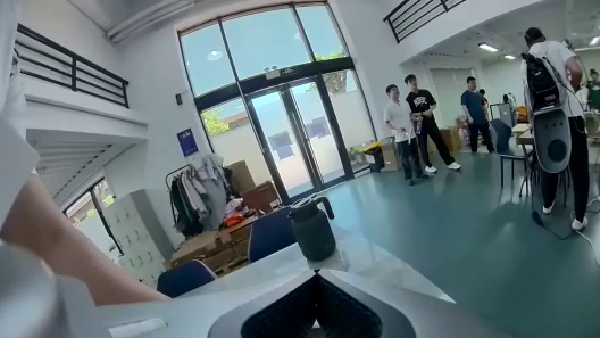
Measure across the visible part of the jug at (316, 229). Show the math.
True span ≈ 11.5 cm
Edge pixels: (295, 234), (329, 227)
Span in the image = √((329 − 295)² + (234 − 227)²) = 35 px
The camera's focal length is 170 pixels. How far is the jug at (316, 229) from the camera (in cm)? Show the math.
Distance from the camera = focal length × true span ÷ span in the image = 170 × 11.5 ÷ 35 = 55.9 cm
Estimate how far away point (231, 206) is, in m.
2.117
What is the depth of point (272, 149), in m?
3.156
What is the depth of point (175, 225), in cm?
224.6
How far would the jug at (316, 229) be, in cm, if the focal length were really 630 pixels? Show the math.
Distance from the camera = focal length × true span ÷ span in the image = 630 × 11.5 ÷ 35 = 207.0 cm
